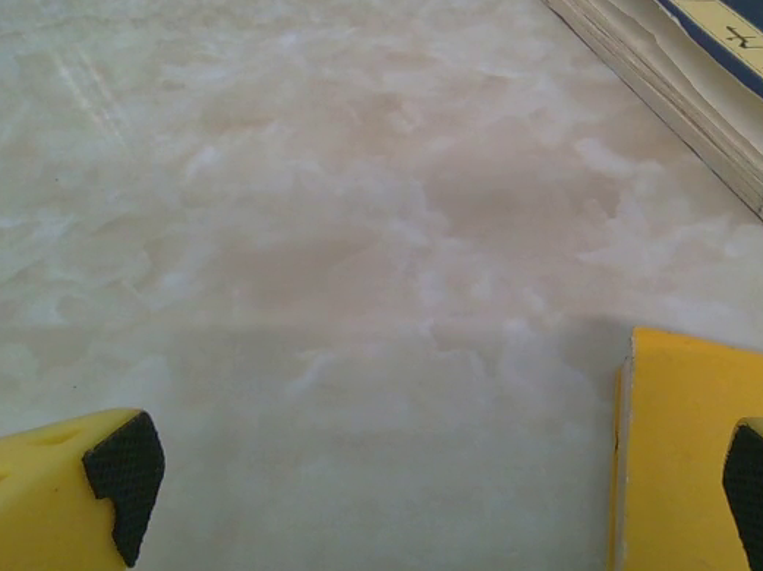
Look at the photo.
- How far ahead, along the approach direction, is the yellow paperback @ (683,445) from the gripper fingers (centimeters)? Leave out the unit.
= 3.0
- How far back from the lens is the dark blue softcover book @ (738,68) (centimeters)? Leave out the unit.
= 20.4
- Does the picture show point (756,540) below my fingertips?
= yes
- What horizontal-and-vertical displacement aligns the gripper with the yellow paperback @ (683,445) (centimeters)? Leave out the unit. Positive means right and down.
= (5.7, 3.2)
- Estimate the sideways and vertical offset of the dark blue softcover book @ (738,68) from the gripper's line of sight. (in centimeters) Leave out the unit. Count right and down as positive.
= (10.6, -3.6)
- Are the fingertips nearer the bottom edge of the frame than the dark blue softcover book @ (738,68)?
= yes
